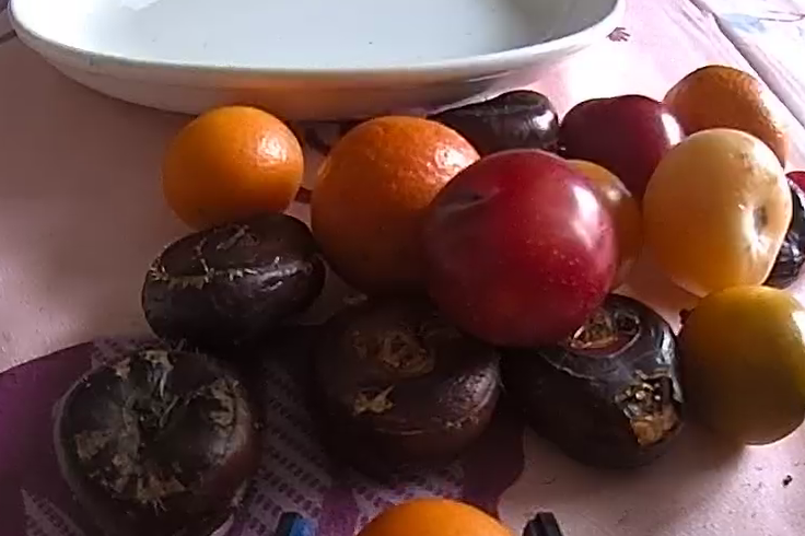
The red plum has a depth from the camera of 0.12 metres.
The estimated width of the red plum is 0.04 metres.
Seen from the camera, the white oval plate lies at a depth of 0.17 metres.
